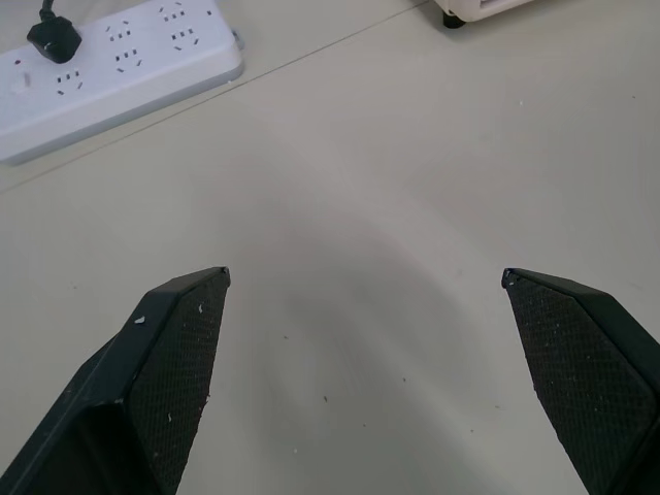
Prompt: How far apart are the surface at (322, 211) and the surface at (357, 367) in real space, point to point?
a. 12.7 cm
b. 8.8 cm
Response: b

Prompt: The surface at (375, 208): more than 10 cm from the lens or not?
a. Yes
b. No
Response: a

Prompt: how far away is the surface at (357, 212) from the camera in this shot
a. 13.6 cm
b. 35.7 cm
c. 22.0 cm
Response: c

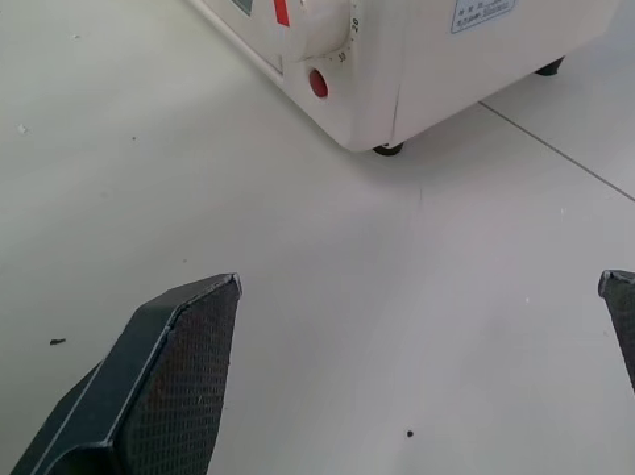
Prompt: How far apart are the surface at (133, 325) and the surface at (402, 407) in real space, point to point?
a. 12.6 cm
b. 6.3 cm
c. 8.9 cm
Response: a

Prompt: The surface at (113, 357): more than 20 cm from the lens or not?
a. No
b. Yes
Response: a

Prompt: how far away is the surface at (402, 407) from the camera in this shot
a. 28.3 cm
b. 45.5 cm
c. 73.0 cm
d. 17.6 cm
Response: d

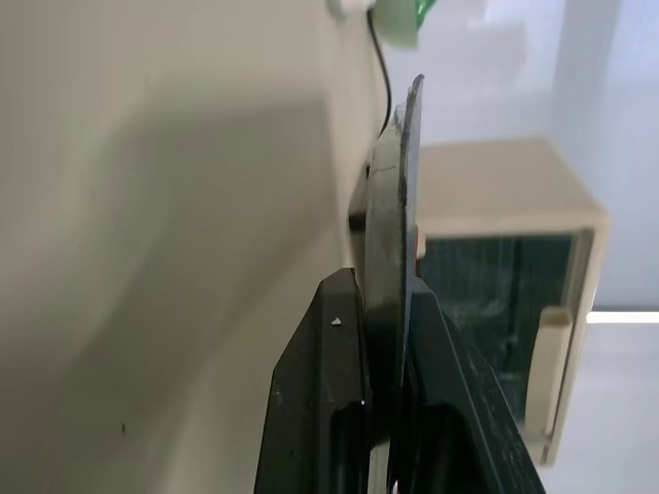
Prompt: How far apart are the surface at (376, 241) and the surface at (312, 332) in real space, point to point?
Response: 1.9 cm

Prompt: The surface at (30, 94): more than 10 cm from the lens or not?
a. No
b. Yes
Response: a

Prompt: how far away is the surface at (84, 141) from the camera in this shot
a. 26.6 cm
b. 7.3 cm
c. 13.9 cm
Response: b

